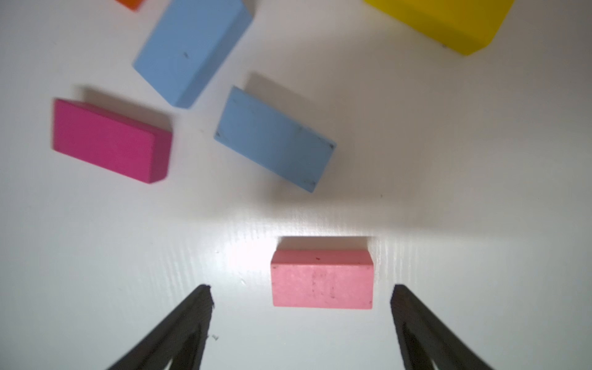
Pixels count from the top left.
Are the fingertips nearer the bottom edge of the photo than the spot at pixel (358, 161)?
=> Yes
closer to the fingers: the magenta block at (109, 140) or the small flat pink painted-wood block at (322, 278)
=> The small flat pink painted-wood block
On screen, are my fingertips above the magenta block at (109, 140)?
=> No
